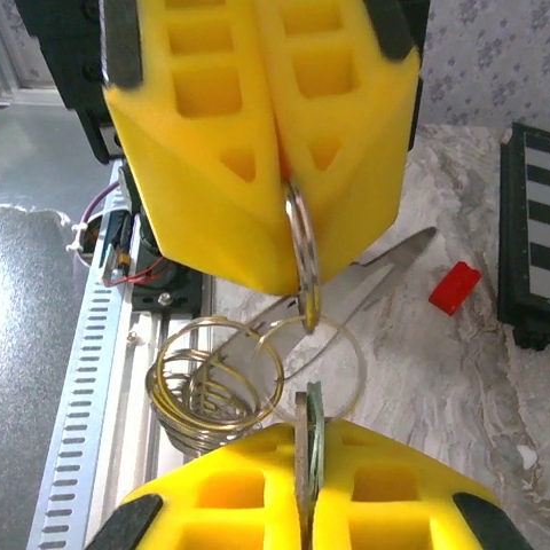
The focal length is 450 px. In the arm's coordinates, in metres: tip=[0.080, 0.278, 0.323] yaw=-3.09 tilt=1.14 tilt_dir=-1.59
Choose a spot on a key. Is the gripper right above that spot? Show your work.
Key: at (315, 441)
Going straight down, the gripper lands: below the picture
Offset right in the picture ≈ -0.001 m
Offset up in the picture ≈ -0.007 m, after correcting for the viewing angle (in raw pixels, the point is above the landing spot)
Picture right, in the arm's axes = (cos(yaw), sin(yaw)) = (cos(-3.09), sin(-3.09)) = (-0.999, -0.052)
Picture up, in the arm's axes = (-sin(yaw), cos(yaw)) = (0.052, -0.999)
Move = offset right × picture right + offset up × picture up = -0.001 × (-0.999, -0.052) + (-0.007) × (0.052, -0.999) = (0.001, 0.007) m
Goal = tip + move = (0.080, 0.278) + (0.001, 0.007) = (0.081, 0.285) m
Length of the move = √(0.001² + 0.007²) = 0.007 m
Lined up (within 0.02 m)? 0.007 < 0.02, so yes
